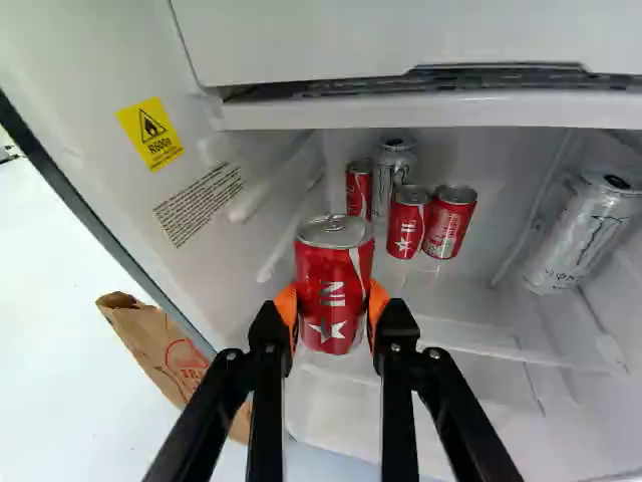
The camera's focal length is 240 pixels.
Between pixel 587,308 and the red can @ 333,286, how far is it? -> 34.9 centimeters
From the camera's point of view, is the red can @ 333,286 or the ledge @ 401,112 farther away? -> the red can
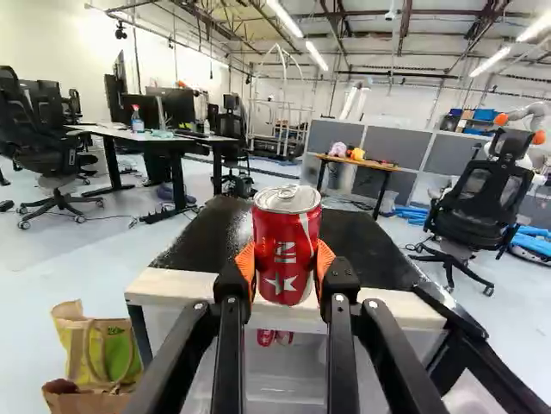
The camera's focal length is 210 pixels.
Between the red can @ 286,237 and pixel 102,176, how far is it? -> 407.3 centimeters
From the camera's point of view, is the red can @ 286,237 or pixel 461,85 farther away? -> pixel 461,85
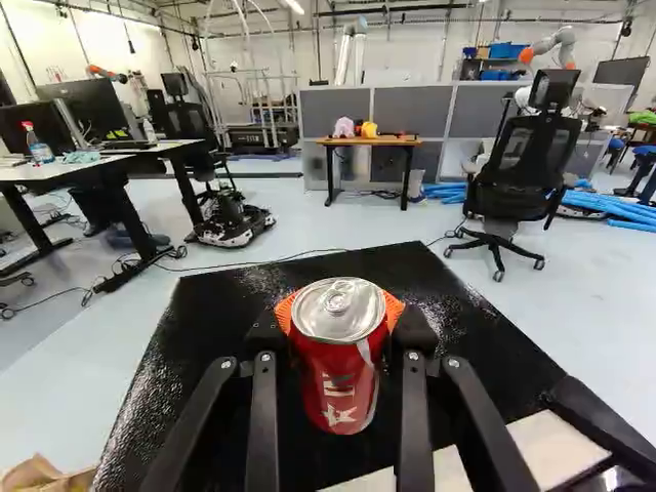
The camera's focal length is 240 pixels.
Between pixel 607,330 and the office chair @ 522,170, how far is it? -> 99.1 centimeters
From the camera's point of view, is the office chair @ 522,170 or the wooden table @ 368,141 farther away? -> the wooden table
